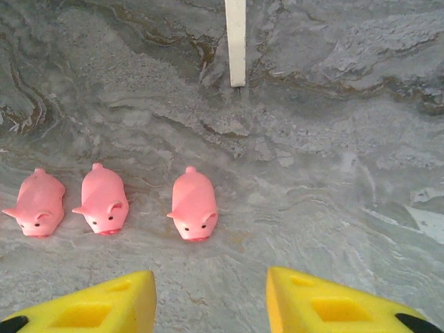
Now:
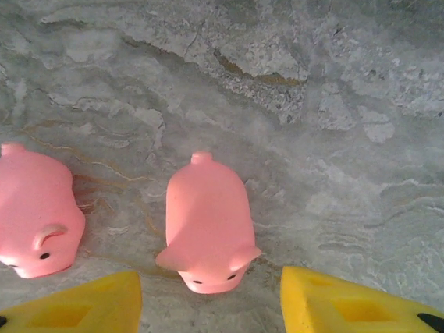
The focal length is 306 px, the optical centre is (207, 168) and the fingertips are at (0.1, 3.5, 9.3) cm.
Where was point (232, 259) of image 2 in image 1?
[204, 215]
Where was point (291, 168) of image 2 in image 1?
[239, 180]
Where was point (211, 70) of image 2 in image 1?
[199, 130]
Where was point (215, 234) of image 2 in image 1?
[196, 204]
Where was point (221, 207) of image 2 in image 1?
[199, 192]
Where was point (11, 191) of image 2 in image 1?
[97, 185]
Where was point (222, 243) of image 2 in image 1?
[199, 208]
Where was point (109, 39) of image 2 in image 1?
[145, 115]
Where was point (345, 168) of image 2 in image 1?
[268, 180]
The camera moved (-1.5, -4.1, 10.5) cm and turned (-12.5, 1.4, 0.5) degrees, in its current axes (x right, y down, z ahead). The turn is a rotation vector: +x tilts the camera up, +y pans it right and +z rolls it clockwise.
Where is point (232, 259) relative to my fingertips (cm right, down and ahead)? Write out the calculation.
Match in image 1: (204, 215)
Lens distortion: small
Corrected for the turn = (204, 215) rotated by (12.5, -1.4, -0.5) degrees = (197, 148)
Parallax in y = 148 - 259 = -111 px
Pixels from centre = 148 - 168 = -20 px
Depth = (focal length × move down - pixels from centre × move ahead) / parallax = (306 × (-4.1) - (-20) × 10.5) / (-111) = (-1254.6 - (-210)) / (-111) = -1044.6 / (-111) = 9.4 cm
Right of the camera = (x - centre x) × depth / focal length = (232 - 207) × 9.4 / 306 = 0.8 cm
Down from the camera = (y - centre y) × depth / focal length = (259 - 168) × 9.4 / 306 = 2.8 cm
Offset = (right, down, depth) - fingertips = (0.8, 2.8, 9.4) - (0.1, 3.5, 9.3) = (0.7, -0.7, 0.1) cm
Between the fingers? yes
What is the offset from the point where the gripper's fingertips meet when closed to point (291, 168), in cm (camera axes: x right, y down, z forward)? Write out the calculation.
Match in image 1: (239, 180)
Lens distortion: small
Corrected for the turn = (239, 180) rotated by (12.5, -1.4, -0.5) degrees = (232, 112)
Parallax in x = 232 - 291 = -59 px
Pixels from centre = 232 - 207 = 25 px
Depth = (focal length × move right - pixels from centre × move ahead) / parallax = (306 × (-1.5) - 25 × 10.5) / (-59) = (-459 - 262.5) / (-59) = -721.5 / (-59) = 12.2 cm
Right of the camera = (x - centre x) × depth / focal length = (291 - 207) × 12.2 / 306 = 3.3 cm
Down from the camera = (y - centre y) × depth / focal length = (168 - 168) × 12.2 / 306 = 0.0 cm
Offset = (right, down, depth) - fingertips = (3.3, 0.0, 12.2) - (0.1, 3.5, 9.3) = (3.2, -3.5, 2.9) cm
Between the fingers? no
